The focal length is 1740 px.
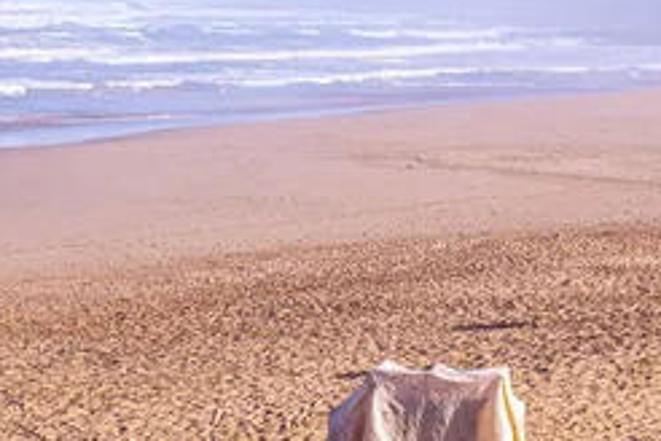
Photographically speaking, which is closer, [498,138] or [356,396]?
[356,396]

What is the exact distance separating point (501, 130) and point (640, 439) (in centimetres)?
2719

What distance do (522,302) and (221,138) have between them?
764 inches

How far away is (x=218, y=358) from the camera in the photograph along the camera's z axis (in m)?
16.2

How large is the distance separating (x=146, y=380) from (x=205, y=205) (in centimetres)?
1273

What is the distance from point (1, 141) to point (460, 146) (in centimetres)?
982

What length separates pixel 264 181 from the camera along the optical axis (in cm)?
3075

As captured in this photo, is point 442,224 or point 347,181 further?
point 347,181

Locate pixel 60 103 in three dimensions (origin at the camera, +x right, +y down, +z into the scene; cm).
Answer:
(-735, -317, 4709)

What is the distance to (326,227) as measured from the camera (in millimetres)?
25960

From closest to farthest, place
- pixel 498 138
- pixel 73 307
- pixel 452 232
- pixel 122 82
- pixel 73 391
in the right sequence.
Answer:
pixel 73 391 → pixel 73 307 → pixel 452 232 → pixel 498 138 → pixel 122 82

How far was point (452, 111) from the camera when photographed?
44.4m

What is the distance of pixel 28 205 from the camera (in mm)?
27865

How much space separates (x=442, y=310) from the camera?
18.5 m

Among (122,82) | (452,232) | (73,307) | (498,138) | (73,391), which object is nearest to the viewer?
(73,391)

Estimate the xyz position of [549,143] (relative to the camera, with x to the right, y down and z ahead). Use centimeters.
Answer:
(457, -161, 3668)

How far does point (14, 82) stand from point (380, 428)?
44.2m

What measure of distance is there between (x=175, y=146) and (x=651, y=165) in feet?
31.8

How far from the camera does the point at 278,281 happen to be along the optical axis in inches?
831

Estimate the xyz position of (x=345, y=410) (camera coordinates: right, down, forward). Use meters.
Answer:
(0.09, 1.21, 11.27)

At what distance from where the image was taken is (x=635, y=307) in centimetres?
1817

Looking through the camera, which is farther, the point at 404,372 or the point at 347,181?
the point at 347,181

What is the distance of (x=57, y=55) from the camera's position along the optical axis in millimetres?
68711
